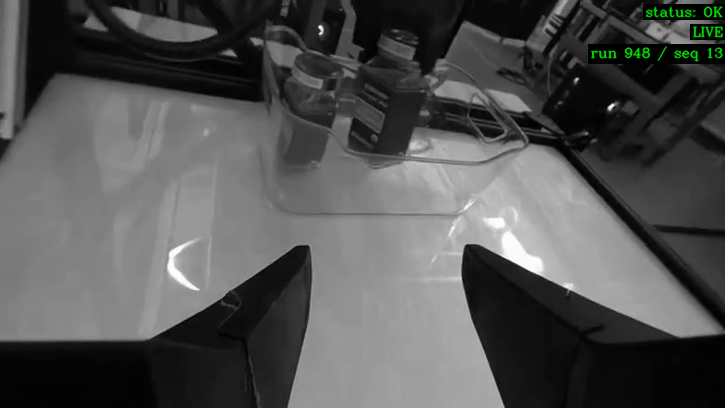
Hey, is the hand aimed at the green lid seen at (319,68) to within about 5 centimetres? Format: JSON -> {"result": false}
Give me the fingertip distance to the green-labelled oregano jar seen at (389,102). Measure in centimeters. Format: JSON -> {"result_cm": 20.6}
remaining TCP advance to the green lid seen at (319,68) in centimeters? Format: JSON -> {"result_cm": 24.1}
